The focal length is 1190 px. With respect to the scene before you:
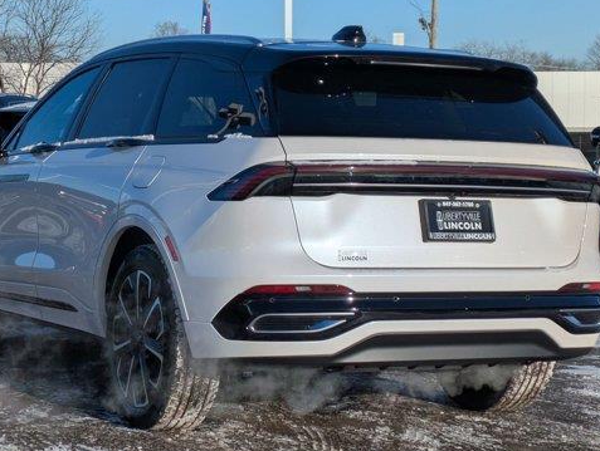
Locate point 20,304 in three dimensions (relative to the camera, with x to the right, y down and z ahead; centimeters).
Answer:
(-152, 43, 643)

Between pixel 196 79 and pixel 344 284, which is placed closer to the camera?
pixel 344 284

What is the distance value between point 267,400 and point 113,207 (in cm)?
128

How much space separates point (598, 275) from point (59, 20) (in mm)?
32773

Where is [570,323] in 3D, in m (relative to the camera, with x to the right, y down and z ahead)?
(1.13, 0.41, 5.00)

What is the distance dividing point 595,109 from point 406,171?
169 feet

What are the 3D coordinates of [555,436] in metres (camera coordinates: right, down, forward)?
(1.15, 0.96, 5.41)

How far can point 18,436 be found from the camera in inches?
201

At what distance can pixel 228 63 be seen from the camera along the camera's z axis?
5154 millimetres

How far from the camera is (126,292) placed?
17.3 ft

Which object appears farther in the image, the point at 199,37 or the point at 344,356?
the point at 199,37

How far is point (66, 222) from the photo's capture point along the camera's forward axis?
5.87 metres

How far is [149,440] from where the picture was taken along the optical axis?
5.04 meters

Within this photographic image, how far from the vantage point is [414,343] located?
4688mm

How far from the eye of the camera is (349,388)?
247 inches

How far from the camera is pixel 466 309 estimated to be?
4732mm

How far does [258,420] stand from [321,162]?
150 cm

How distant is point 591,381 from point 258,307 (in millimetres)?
2888

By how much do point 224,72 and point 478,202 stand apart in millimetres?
1241

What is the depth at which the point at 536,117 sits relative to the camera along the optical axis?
533cm

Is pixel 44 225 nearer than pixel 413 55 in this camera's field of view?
No
